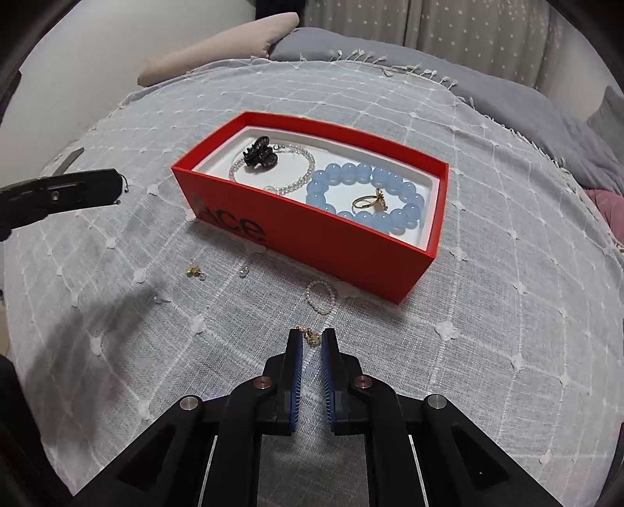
**Question:** What's the spatial distance between point (241, 310) and point (184, 273)?
(1) 2.6 cm (2) 5.5 cm
**Answer:** (2) 5.5 cm

**Question:** Estimate depth: point (184, 273).
(1) 15.7 cm (2) 34.5 cm
**Answer:** (1) 15.7 cm

**Question:** Tell me the distance from the viewpoint to point (295, 463).
(1) 9.8 cm (2) 18.4 cm
**Answer:** (1) 9.8 cm

**Question:** what depth is point (221, 274) at
(1) 15.8 cm (2) 32.8 cm
**Answer:** (1) 15.8 cm

**Question:** What's the camera's distance to point (220, 107)?
(1) 16.5 cm (2) 32.2 cm
**Answer:** (2) 32.2 cm

**Question:** Which is nearer to us in this shot, point (241, 310) or point (234, 380)?
(1) point (241, 310) (2) point (234, 380)
**Answer:** (2) point (234, 380)

